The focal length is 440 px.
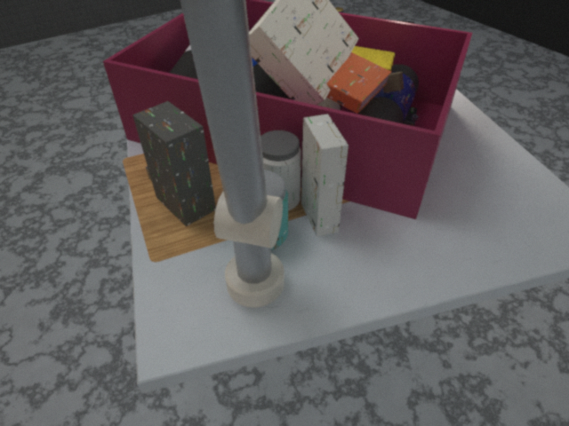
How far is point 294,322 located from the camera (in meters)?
0.60

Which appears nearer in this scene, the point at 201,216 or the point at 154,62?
the point at 201,216

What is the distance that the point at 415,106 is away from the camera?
1.00 m

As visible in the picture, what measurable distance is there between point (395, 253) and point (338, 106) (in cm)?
38.3

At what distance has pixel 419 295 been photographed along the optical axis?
0.63 m

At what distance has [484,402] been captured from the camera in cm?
138.5

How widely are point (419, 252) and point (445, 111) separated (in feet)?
0.73

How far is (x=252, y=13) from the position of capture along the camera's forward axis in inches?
41.01

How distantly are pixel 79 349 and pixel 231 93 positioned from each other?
146.1 centimetres

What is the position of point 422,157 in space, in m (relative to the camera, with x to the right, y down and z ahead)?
(0.208, -0.084, 0.653)

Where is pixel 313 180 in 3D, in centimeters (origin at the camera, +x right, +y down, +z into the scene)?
(4.4, -4.9, 66.1)

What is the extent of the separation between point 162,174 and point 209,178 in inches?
2.88

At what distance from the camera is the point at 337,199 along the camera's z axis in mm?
663

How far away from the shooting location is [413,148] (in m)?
0.65

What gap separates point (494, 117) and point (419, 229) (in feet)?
7.28

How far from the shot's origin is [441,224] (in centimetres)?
72.8

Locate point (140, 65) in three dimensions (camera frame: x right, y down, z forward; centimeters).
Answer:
(-28.6, -29.5, 87.6)

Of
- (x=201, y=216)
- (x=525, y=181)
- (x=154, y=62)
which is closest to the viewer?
(x=201, y=216)

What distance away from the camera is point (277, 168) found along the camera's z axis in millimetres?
678

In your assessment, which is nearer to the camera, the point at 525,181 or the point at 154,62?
the point at 525,181

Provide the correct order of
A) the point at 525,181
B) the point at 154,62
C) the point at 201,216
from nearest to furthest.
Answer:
1. the point at 201,216
2. the point at 525,181
3. the point at 154,62

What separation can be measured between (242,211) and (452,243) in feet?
1.24
